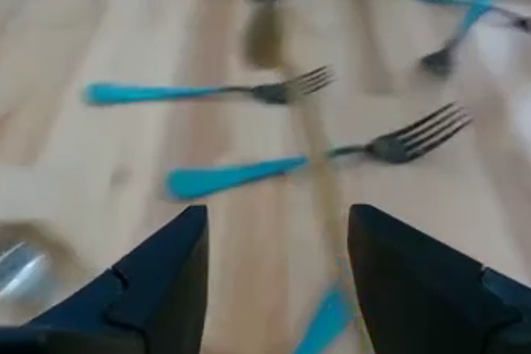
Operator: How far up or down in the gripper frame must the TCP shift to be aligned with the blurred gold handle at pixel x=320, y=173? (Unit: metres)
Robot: down by 0.074m
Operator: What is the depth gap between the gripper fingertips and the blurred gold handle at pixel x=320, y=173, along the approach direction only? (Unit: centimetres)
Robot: about 19.8cm
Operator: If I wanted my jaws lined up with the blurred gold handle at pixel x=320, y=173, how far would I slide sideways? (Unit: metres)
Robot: right by 0.044m
